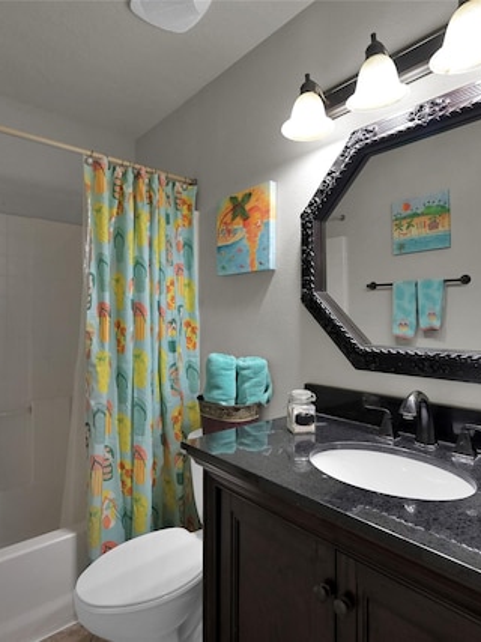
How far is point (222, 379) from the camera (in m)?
1.655
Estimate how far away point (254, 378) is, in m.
1.653
